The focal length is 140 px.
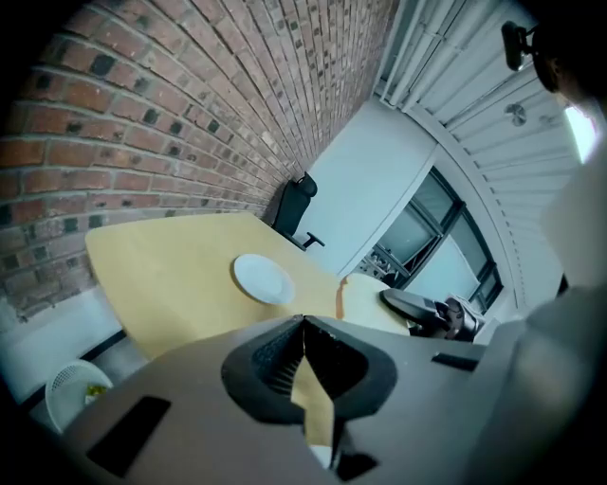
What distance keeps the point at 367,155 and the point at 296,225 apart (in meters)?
1.20

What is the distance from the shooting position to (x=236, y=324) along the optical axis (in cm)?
19.1

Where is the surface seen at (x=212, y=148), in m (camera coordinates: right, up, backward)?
(-0.335, 0.350, -0.418)

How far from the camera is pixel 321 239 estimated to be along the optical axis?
66.86 inches

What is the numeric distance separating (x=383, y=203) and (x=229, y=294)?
1779 millimetres

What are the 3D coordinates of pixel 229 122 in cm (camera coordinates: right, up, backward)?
(-26.8, 43.7, -39.3)

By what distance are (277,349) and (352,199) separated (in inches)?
67.34

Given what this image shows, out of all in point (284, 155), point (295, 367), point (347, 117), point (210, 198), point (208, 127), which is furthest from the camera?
point (347, 117)

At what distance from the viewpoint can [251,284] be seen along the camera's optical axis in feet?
0.91

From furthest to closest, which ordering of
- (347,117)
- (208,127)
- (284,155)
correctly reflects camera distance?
(347,117) → (284,155) → (208,127)

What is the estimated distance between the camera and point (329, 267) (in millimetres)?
1747

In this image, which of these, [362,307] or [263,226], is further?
[263,226]

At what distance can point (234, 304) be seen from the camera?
0.720 feet

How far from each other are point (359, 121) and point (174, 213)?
209.1 cm

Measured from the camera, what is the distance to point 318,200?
163.1 centimetres

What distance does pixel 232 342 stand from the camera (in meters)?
0.06

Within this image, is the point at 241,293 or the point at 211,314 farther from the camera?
the point at 241,293

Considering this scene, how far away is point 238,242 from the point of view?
38.6 centimetres

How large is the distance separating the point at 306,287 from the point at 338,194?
4.657 feet

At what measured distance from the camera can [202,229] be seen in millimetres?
325

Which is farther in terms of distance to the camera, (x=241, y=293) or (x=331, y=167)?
(x=331, y=167)

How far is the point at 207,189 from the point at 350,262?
5.247ft

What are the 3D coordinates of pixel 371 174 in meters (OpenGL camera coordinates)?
(0.790, 0.804, -1.501)
